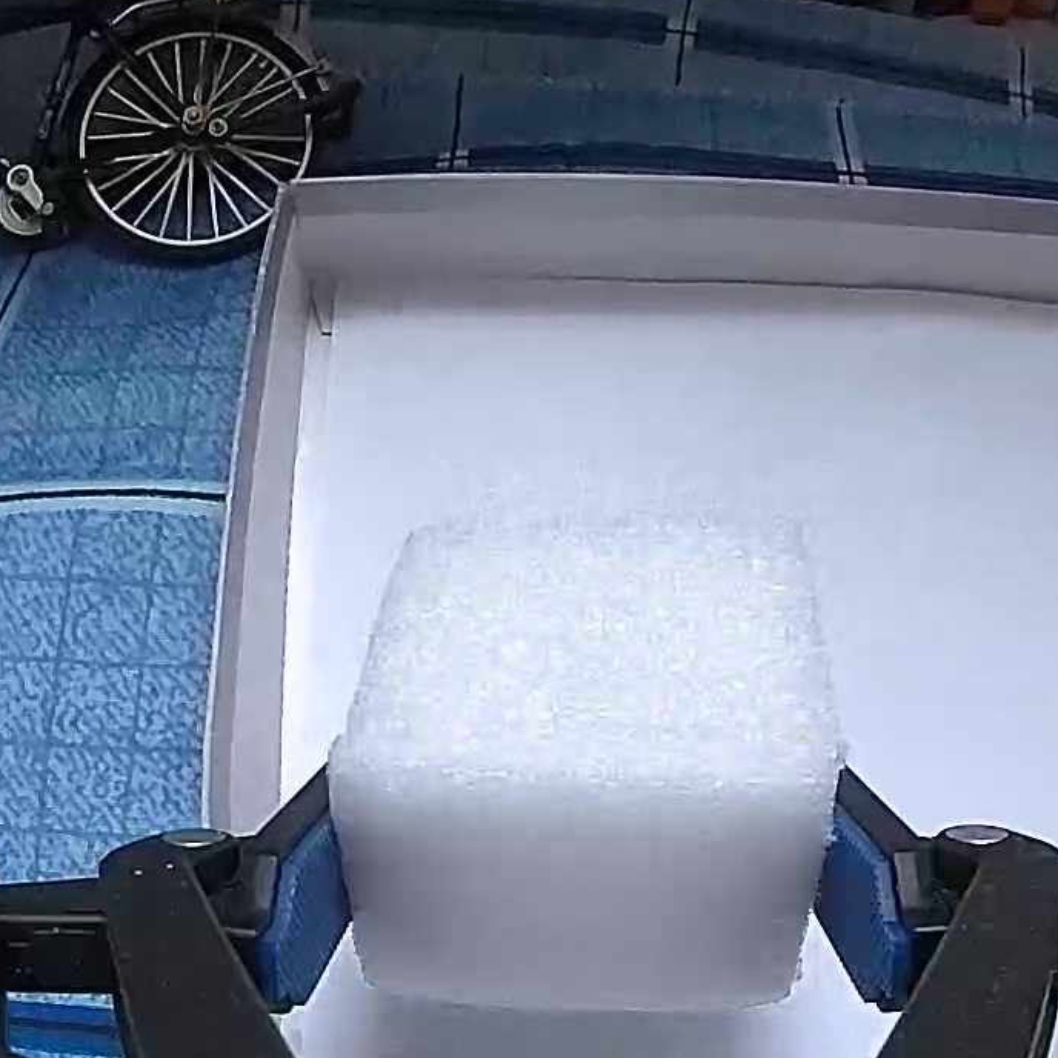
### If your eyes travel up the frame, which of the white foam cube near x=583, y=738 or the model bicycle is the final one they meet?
the model bicycle

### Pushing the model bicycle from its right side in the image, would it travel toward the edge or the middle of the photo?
the edge

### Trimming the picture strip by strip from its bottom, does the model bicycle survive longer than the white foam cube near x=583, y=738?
yes

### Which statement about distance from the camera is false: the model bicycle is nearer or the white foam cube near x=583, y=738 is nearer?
the model bicycle is nearer

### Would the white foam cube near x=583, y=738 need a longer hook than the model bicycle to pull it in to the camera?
no

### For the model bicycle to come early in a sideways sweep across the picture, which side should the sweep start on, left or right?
left

